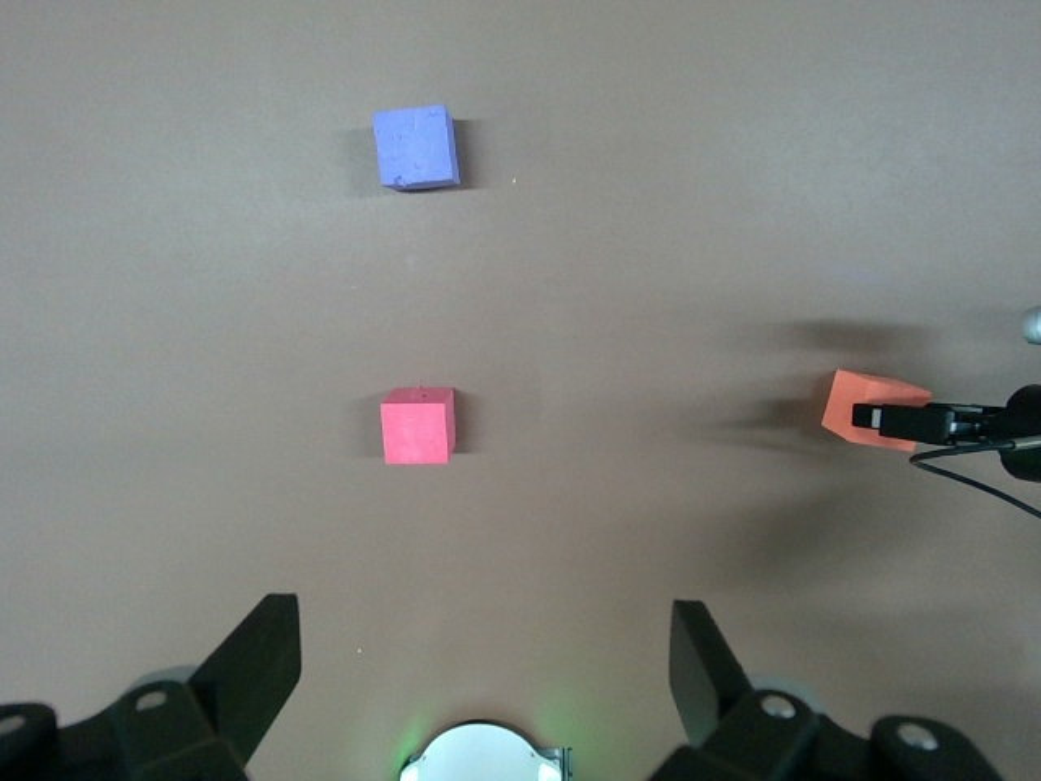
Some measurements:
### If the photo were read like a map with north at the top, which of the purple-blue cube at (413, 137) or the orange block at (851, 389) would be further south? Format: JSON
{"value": "the orange block"}

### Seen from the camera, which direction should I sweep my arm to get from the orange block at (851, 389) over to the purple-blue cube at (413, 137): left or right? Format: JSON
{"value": "left"}

